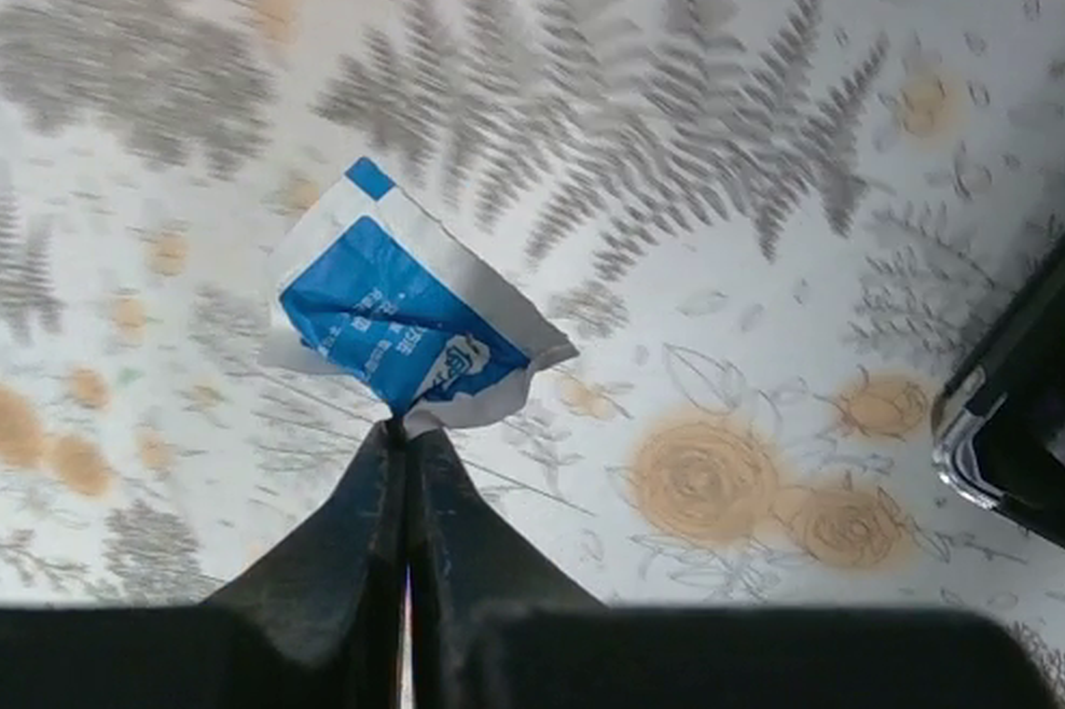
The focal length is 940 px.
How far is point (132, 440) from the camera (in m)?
0.375
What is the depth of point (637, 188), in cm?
26.1
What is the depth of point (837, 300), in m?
0.249
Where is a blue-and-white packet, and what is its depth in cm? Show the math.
Position in the image: (402, 313)
Edge pixels: (288, 236), (495, 418)
Apparent size = √((495 - 288)² + (418 - 236)²) = 276 px
Physical size ≈ 4.2 cm
Distance from the camera = focal length · physical size / apparent size = 940 · 4.2 / 276 = 14.3 cm
